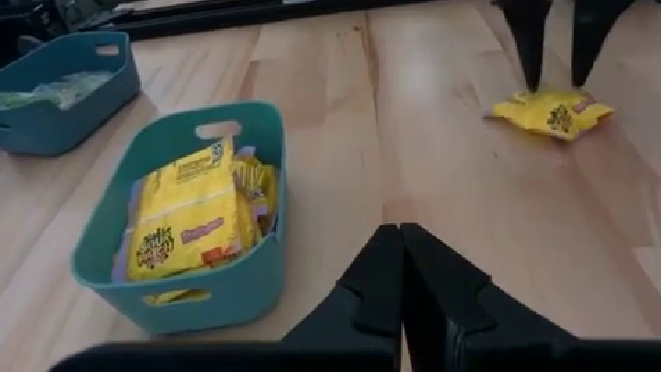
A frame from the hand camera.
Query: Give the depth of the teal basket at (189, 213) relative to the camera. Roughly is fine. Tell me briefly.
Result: Around 26 cm.
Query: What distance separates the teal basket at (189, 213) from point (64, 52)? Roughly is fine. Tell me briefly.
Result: Estimated: 37 cm.
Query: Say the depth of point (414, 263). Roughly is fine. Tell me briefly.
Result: 8 cm, roughly.
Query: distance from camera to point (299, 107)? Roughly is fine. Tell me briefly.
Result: Depth: 43 cm.
